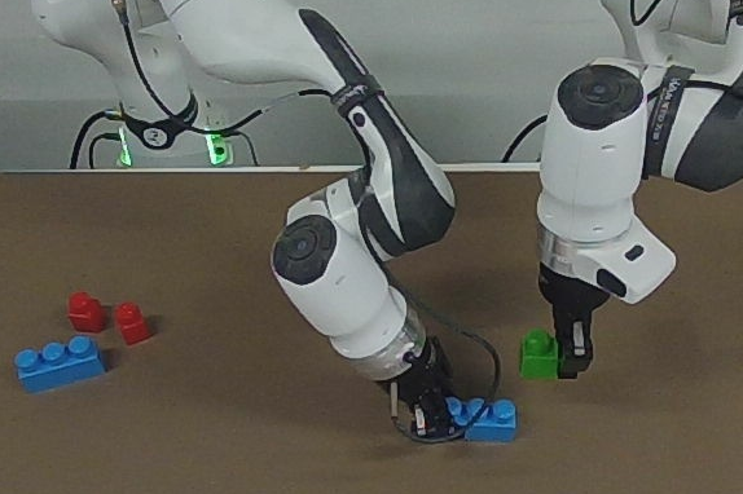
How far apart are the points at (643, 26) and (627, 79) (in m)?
0.627
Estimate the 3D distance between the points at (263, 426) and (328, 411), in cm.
8.1
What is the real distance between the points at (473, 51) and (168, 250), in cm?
99.1
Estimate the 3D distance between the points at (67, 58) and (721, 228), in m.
1.436
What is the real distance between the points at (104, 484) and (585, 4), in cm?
140.3
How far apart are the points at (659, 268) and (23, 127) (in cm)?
174.4
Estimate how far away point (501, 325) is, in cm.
107.6
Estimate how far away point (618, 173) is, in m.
0.656
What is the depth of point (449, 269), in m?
1.132
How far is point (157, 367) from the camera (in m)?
1.024
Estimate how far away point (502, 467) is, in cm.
95.3
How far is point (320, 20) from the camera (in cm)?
76.4
